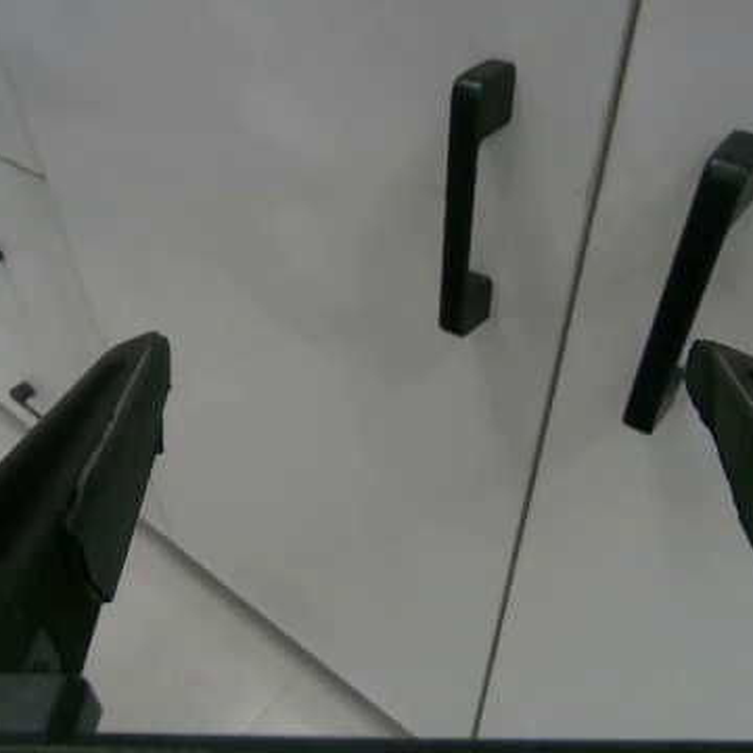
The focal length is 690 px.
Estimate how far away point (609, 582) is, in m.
0.34
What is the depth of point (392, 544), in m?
0.46
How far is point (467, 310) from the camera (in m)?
0.28
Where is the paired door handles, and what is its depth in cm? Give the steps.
Pixel: (461, 199)
Edges: (456, 335), (486, 61)
Size in the image = √((486 - 456)² + (335 - 61)²) = 276 px
Actual size ≈ 10.4 cm
Depth = focal length × actual size / size in the image = 690 × 10.4 / 276 = 26.0 cm
